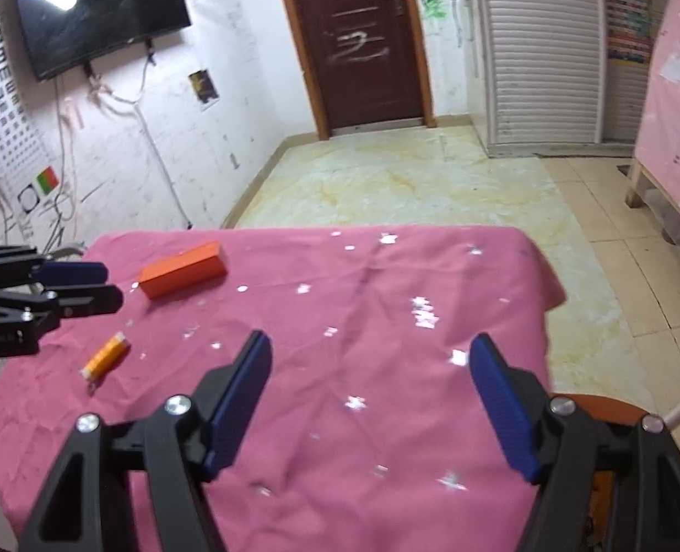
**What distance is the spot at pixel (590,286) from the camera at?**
1.00 m

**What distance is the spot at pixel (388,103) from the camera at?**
2.27 m

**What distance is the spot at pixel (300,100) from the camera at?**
2.31 m

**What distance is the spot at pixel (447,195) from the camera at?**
1.60 m

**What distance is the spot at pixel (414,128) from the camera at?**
2.30 m

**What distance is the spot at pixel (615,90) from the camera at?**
1.26 m

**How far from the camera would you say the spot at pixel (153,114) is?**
1.20 m

